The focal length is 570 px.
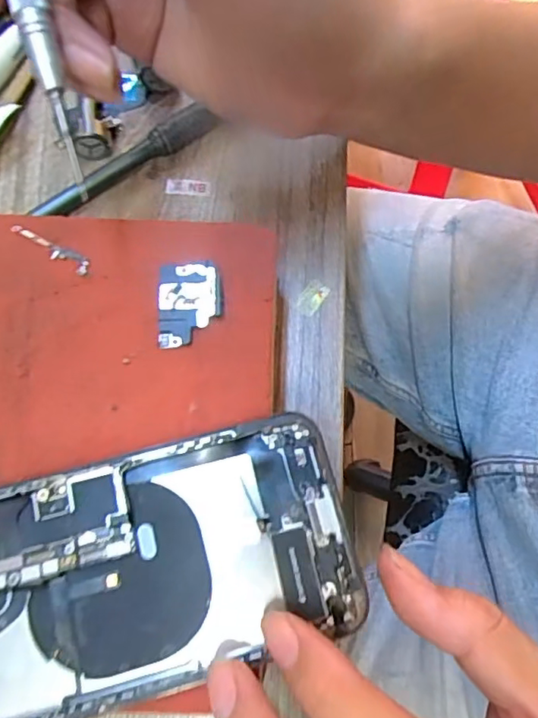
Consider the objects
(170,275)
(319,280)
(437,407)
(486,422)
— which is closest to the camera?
(170,275)

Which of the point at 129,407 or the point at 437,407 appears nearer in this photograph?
the point at 129,407

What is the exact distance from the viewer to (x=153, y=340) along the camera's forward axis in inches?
7.84

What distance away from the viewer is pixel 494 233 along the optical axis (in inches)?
17.15

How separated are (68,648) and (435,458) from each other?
40.1cm

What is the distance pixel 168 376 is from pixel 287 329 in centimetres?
6.5

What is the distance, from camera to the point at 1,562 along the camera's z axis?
0.565ft

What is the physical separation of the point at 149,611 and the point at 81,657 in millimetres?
23

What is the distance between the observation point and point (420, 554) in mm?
407

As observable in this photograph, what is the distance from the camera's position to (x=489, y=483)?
1.271ft

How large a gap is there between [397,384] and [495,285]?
10.9 centimetres

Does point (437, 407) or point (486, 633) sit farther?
point (437, 407)

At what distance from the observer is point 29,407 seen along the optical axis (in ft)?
0.637

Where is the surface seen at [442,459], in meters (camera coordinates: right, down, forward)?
(0.155, 0.090, 0.507)

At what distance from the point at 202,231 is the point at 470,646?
6.41 inches

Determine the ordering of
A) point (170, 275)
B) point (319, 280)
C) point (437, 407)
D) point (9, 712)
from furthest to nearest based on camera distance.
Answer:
point (437, 407), point (319, 280), point (170, 275), point (9, 712)

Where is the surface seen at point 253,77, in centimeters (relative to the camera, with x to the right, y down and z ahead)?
(-0.5, -9.5, 19.6)

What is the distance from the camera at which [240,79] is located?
199 millimetres

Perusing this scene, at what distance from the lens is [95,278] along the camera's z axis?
208 millimetres

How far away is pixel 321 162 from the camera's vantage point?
0.268 meters

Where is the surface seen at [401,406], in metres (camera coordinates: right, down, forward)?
(0.112, 0.040, 0.479)

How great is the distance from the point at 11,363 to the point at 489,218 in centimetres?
37.2

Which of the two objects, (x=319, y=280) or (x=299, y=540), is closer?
(x=299, y=540)
